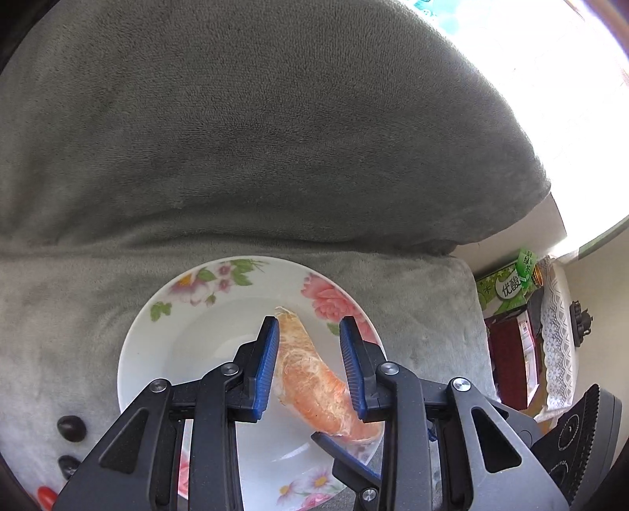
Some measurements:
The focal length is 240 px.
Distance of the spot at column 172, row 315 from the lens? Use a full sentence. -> The spot at column 172, row 315 sits 5.0 inches from the camera.
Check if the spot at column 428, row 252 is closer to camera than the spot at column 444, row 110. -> nope
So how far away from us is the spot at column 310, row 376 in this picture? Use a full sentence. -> Looking through the camera, the spot at column 310, row 376 is about 4.3 inches away.
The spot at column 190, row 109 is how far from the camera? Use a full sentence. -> Seen from the camera, the spot at column 190, row 109 lies at a depth of 3.8 inches.
